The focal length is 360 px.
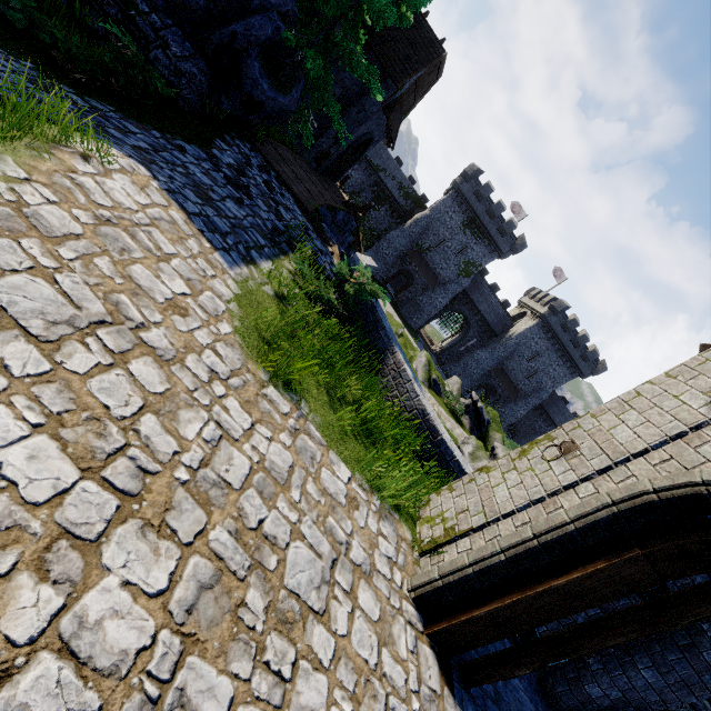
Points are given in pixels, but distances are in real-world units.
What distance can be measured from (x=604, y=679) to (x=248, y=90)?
43.6 ft

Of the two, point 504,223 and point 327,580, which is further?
point 504,223

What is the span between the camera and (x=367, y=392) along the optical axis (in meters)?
5.93

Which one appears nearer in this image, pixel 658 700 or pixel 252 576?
pixel 252 576

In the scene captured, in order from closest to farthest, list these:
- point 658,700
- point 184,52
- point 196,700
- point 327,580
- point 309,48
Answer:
point 196,700 → point 327,580 → point 658,700 → point 184,52 → point 309,48

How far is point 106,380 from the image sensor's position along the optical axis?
2.44 m

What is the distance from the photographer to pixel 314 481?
3676 millimetres

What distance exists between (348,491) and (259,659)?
1969 mm

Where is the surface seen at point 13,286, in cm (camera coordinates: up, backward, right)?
(45, -232, -223)

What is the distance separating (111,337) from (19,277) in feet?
2.10

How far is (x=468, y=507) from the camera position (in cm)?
455

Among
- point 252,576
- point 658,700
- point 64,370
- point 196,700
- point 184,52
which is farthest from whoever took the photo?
point 184,52

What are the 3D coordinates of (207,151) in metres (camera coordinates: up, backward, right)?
(4.37, -7.61, -3.18)

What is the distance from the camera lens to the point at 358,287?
705 cm

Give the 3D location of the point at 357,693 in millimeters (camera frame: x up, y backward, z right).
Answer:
(-2479, -2605, 12)

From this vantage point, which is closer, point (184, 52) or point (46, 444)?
point (46, 444)

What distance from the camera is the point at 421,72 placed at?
1864 cm

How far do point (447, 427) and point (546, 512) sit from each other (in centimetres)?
1438

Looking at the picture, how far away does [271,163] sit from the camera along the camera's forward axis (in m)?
11.0

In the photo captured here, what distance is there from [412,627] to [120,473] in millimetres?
3173

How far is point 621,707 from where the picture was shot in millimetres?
4840

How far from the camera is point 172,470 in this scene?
2.46 metres

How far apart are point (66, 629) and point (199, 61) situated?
11307mm
